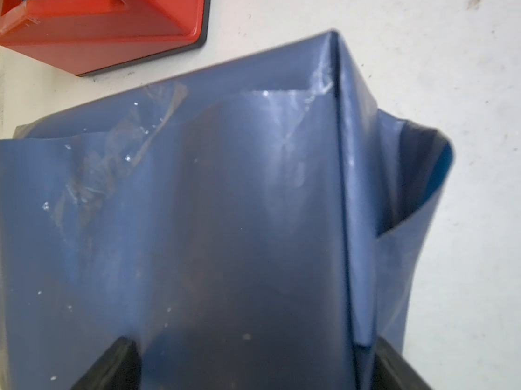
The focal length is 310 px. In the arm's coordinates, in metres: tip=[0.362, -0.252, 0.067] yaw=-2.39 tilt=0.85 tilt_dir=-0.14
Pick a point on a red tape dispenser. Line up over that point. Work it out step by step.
Red tape dispenser: pixel (127, 14)
Spot straight below the gripper: (251, 353)
Offset right in the image ≈ -0.092 m
Offset up in the image ≈ 0.149 m
Image right, in the arm's axes = (cos(yaw), sin(yaw)) = (cos(-2.39), sin(-2.39)) = (-0.731, -0.683)
Image up, in the arm's axes = (-sin(yaw), cos(yaw)) = (0.683, -0.731)
Move = offset right × image right + offset up × image up = -0.092 × (-0.731, -0.683) + 0.149 × (0.683, -0.731) = (0.169, -0.046) m
Target = tip + move = (0.362, -0.252) + (0.169, -0.046) = (0.531, -0.298) m
Distance to move = √(0.169² + (-0.046)²) = 0.175 m
Lined up already (within 0.02 m)? 0.175 ≥ 0.02, so no
